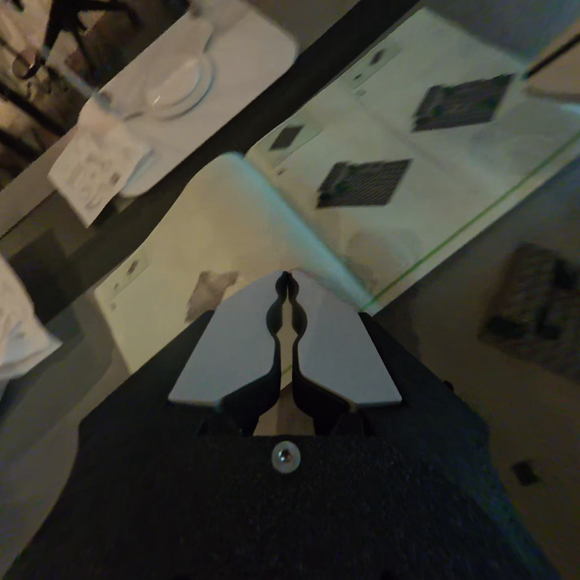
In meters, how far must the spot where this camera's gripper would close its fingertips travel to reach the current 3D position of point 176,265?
0.12

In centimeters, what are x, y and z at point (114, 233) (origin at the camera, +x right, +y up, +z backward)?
(-17.4, 5.6, -24.1)

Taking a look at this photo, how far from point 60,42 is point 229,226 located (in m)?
2.63

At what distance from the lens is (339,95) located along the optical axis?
0.21 metres

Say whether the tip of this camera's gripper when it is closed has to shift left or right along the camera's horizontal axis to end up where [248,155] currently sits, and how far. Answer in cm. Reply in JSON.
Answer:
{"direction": "left", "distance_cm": 3.6}

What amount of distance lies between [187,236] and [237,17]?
0.26 m

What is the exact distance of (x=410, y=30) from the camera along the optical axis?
209 mm

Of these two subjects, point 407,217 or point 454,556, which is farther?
point 407,217

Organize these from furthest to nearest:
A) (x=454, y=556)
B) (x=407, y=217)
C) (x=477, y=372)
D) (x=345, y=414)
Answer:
1. (x=407, y=217)
2. (x=477, y=372)
3. (x=345, y=414)
4. (x=454, y=556)

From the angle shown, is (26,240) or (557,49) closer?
(557,49)

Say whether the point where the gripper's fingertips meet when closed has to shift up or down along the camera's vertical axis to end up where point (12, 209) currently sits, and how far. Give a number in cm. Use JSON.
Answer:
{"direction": "up", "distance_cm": 8.5}

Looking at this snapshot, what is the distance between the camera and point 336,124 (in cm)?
20.5

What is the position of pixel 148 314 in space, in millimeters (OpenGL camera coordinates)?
(-123, -21, -210)

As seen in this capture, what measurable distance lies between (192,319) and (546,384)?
23.7 centimetres

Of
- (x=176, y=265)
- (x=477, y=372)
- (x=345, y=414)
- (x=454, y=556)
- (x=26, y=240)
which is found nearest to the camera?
(x=454, y=556)

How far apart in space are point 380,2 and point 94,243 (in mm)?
357

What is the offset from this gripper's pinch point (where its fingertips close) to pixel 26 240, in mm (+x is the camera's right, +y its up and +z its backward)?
(-289, 46, -124)

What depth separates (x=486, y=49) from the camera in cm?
19.0

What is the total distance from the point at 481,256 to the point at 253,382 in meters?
0.17

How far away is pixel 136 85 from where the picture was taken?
27.1 centimetres

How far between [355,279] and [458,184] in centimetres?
10.0

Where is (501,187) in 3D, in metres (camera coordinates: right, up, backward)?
(0.144, 0.070, -0.166)

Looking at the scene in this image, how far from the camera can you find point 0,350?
7.61 inches

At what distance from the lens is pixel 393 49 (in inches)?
8.24

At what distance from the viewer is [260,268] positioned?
0.18 meters

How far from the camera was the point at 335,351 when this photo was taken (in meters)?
0.08
